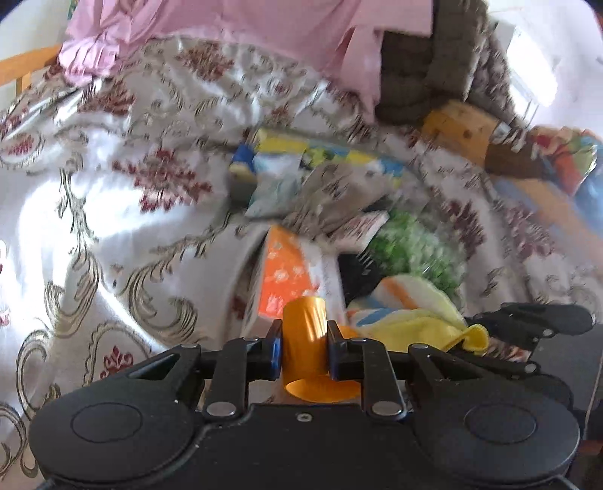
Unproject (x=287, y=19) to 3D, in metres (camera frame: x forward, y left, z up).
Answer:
(0.759, 0.066, 0.896)

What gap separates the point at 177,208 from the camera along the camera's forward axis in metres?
0.295

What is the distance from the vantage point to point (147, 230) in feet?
0.853

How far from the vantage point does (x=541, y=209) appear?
47.4 centimetres

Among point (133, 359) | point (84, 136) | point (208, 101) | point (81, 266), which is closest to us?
point (133, 359)

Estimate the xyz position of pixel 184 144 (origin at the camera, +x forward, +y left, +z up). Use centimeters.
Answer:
(43.3, 21.1, 20.3)

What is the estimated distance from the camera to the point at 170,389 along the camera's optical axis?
6.4cm

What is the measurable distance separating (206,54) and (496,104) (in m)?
0.908

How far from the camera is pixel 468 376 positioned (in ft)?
0.240

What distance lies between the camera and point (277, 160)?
13.64 inches

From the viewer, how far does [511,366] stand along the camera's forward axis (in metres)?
0.123

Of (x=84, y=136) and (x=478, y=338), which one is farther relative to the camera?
(x=84, y=136)

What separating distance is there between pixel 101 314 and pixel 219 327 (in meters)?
0.098

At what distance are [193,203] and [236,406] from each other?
11.79 inches

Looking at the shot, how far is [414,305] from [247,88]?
60.7 centimetres

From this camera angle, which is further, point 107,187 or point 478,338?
point 107,187

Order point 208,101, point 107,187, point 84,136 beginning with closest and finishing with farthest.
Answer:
point 107,187
point 84,136
point 208,101

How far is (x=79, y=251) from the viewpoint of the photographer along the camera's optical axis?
0.200m

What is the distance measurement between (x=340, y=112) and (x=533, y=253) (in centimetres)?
57.4

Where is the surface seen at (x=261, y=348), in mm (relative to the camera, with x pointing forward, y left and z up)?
(103, 17, -33)

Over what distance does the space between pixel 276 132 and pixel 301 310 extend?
523mm

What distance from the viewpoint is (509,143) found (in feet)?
1.717

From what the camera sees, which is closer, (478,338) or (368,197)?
(478,338)
